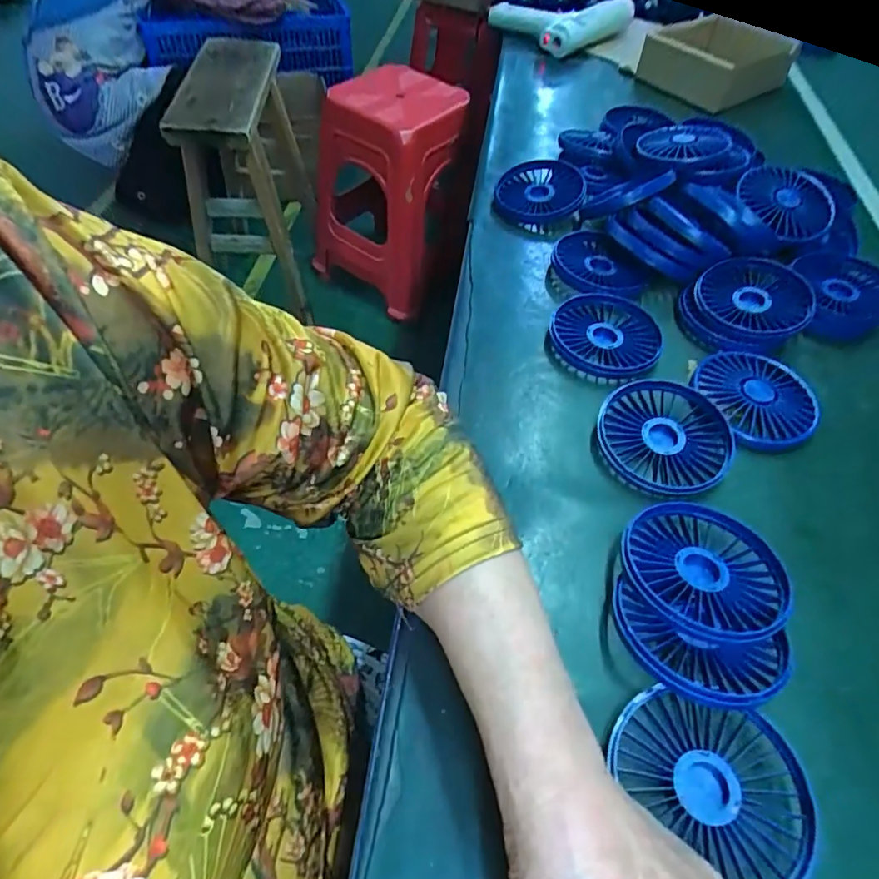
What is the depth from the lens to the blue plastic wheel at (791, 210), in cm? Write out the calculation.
Edge pixels: (757, 166), (822, 238)
Real span parallel to the image plane ≈ 9.2 cm
Span in the image = sqrt((822 - 757)^2 + (238 - 166)^2) = 97 px
Focal length ≈ 540 px
Distance = focal length * real span / span in the image = 540 * 9.2 / 97 = 51.2 cm
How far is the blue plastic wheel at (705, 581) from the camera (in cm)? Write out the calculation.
Edge pixels: (631, 521), (783, 628)
Real span parallel to the image plane ≈ 10.5 cm
Span in the image = sqrt((783 - 631)^2 + (628 - 521)^2) = 186 px
Distance = focal length * real span / span in the image = 540 * 10.5 / 186 = 30.5 cm
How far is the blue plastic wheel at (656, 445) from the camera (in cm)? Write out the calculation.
Edge pixels: (595, 439), (734, 439)
Real span parallel to the image plane ≈ 9.7 cm
Span in the image = 734 - 595 = 139 px
Distance = focal length * real span / span in the image = 540 * 9.7 / 139 = 37.7 cm
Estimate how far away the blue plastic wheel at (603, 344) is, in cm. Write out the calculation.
Edge pixels: (544, 340), (662, 340)
Real span parallel to the image plane ≈ 9.4 cm
Span in the image = 662 - 544 = 118 px
Distance = focal length * real span / span in the image = 540 * 9.4 / 118 = 43.0 cm
